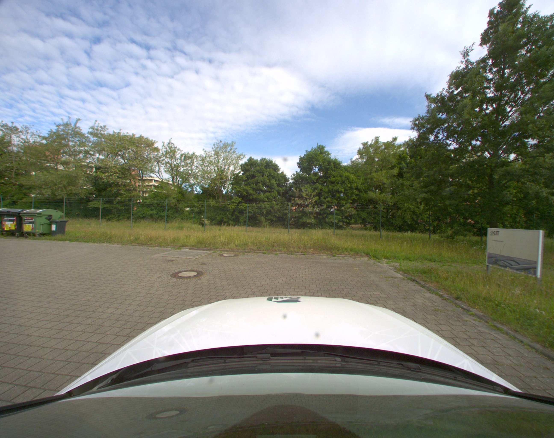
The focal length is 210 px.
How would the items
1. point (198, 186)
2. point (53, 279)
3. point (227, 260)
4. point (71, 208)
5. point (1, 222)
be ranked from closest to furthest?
point (53, 279), point (227, 260), point (1, 222), point (198, 186), point (71, 208)

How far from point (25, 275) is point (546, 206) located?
18748 millimetres

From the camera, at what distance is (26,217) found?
10368 mm

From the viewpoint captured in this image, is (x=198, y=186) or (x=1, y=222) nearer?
(x=1, y=222)

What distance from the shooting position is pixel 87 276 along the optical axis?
490 centimetres

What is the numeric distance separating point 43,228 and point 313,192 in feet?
72.8

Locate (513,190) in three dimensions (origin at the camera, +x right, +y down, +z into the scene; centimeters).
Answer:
(1080, -123, 963)

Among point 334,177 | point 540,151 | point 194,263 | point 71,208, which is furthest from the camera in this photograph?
point 71,208

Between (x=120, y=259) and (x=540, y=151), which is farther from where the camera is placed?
(x=540, y=151)

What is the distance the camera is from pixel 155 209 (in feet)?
92.3

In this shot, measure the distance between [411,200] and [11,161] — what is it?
179 ft

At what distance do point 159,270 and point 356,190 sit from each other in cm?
2305

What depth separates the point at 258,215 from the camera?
25708 mm

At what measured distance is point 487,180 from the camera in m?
10.8

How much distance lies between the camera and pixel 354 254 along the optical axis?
321 inches

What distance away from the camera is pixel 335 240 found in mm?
10006

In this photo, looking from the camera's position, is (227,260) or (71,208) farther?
(71,208)

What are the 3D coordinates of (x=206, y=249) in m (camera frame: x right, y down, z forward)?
(-3.14, 1.31, 8.77)

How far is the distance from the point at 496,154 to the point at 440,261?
222 inches

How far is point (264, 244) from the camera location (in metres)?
9.30

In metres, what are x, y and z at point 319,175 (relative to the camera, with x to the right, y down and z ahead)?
(5.06, -5.37, 27.00)

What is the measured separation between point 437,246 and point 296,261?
24.5 ft

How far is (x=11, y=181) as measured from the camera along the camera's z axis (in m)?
31.8
